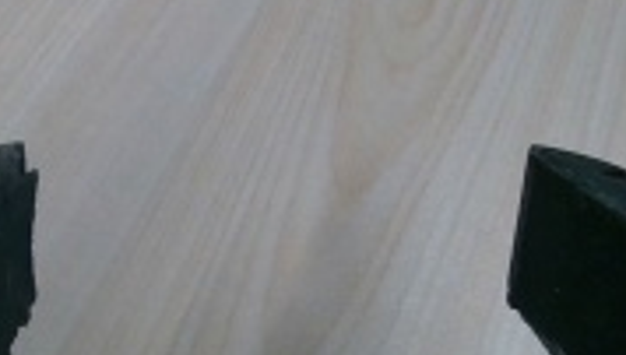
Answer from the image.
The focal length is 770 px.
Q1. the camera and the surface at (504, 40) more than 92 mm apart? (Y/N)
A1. Y

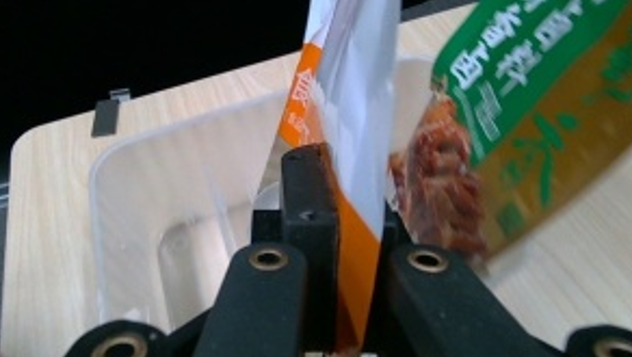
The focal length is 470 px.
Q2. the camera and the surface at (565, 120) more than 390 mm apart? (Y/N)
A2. N

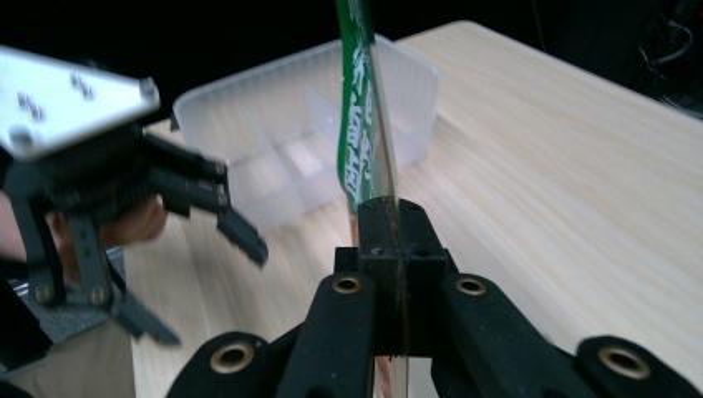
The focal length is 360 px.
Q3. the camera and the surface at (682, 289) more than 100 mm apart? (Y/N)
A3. Y

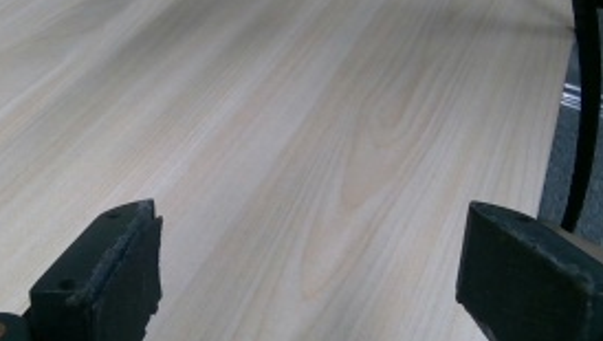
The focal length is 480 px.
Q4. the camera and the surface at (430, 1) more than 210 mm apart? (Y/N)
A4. Y

